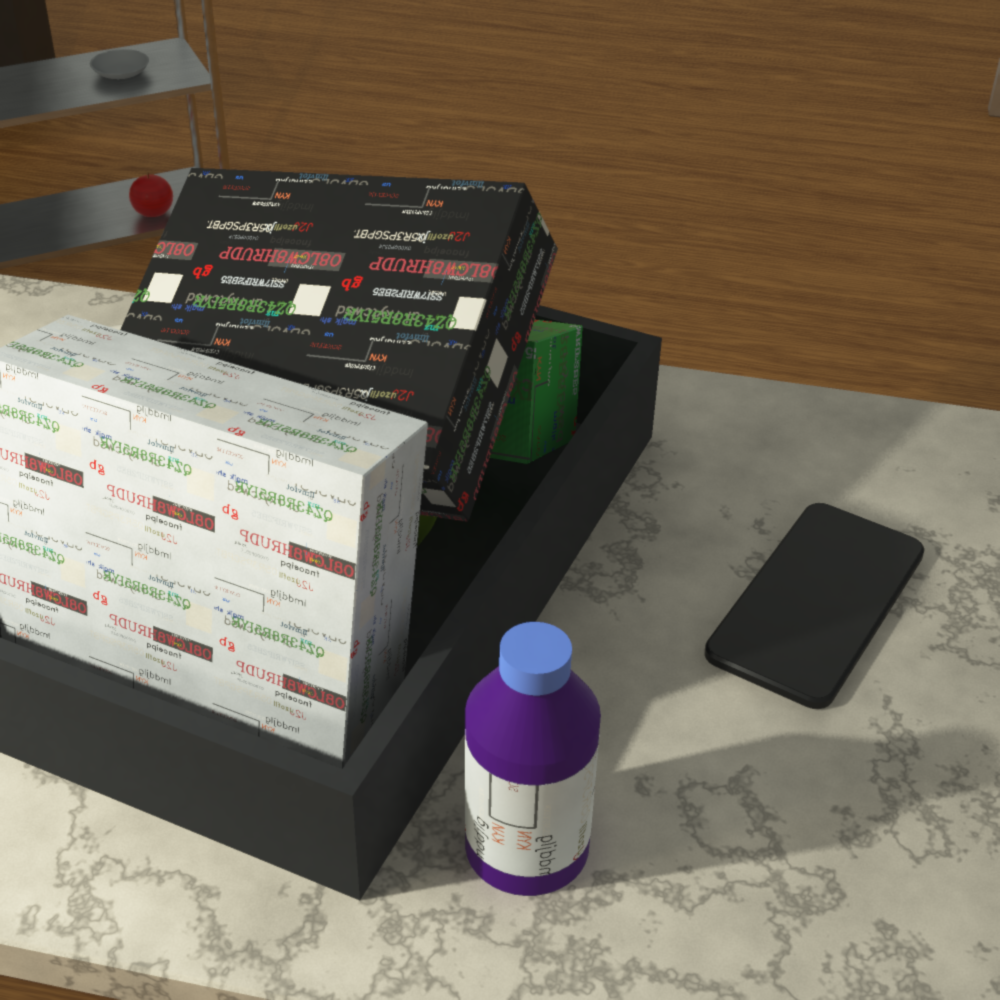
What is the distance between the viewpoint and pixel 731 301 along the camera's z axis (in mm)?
2341

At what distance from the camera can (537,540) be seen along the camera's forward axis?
802 millimetres

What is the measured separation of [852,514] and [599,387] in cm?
17.0

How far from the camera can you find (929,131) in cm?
277.4

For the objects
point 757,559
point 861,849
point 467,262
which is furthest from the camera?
point 757,559

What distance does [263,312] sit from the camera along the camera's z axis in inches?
31.88

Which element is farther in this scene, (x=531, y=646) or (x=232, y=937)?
(x=232, y=937)

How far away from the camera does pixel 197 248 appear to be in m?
0.85

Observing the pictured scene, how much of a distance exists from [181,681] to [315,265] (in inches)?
8.94

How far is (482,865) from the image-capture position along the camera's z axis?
2.325 ft

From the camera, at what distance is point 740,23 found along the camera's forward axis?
311.7 centimetres

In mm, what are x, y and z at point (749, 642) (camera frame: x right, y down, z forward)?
(133, 76, 823)

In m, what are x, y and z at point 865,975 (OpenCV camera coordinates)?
(0.161, 0.209, 0.680)

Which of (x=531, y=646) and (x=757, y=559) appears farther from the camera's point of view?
(x=757, y=559)

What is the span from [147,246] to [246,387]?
5.924 feet

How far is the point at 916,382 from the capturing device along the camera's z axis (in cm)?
219.1

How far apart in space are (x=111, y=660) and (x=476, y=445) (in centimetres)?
21.0
